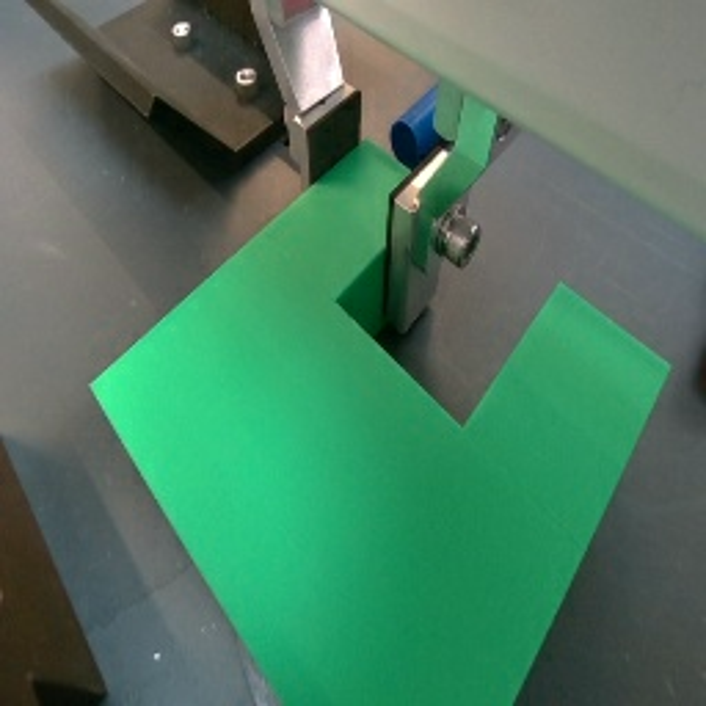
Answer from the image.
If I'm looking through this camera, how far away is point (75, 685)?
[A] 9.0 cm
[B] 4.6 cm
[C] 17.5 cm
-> A
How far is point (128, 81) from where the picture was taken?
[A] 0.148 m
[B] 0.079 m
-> A
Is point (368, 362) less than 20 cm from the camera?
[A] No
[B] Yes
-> B
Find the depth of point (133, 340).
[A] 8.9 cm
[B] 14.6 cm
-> B
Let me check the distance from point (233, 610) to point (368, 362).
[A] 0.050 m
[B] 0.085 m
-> A
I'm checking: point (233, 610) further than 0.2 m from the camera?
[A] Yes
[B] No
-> B
